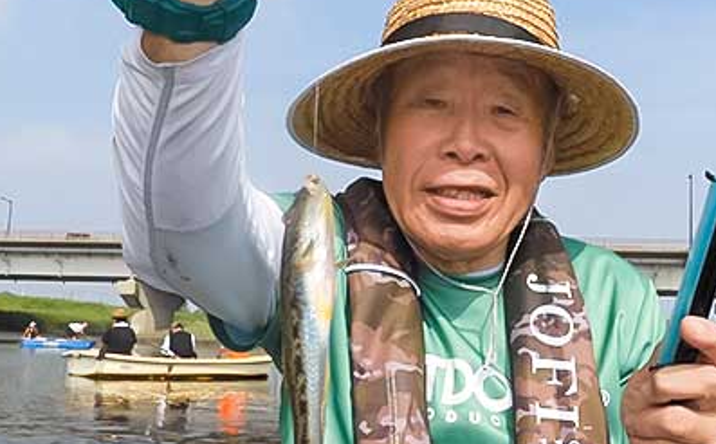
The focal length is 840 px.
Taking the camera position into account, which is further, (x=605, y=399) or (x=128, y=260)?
(x=605, y=399)

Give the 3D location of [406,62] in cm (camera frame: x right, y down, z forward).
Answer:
(13, -42, 222)

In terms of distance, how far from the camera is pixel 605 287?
7.74ft

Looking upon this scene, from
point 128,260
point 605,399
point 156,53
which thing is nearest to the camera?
point 156,53

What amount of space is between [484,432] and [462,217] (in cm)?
55

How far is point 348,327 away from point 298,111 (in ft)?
2.22

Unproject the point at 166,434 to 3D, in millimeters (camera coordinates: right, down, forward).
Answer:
(-3235, 3604, 14357)

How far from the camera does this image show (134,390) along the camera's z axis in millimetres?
22149

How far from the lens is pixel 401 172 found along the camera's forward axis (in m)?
2.18

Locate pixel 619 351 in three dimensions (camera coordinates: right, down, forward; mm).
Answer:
(728, 358, 2270)

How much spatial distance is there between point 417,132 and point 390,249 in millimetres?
315

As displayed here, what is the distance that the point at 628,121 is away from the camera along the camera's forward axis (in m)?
2.47

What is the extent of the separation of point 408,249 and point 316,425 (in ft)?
2.24

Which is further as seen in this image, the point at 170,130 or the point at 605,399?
the point at 605,399

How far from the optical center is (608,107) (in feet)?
7.96

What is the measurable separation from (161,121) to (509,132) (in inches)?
37.9

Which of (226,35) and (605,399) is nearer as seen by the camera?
(226,35)

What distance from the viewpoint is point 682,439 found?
1.66 metres

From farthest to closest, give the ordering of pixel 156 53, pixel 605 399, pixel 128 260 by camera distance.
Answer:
pixel 605 399 → pixel 128 260 → pixel 156 53

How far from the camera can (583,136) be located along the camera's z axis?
2.61 metres

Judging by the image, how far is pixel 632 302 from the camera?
7.63 ft

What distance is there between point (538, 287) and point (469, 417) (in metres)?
0.40

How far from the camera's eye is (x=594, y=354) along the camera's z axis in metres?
2.18
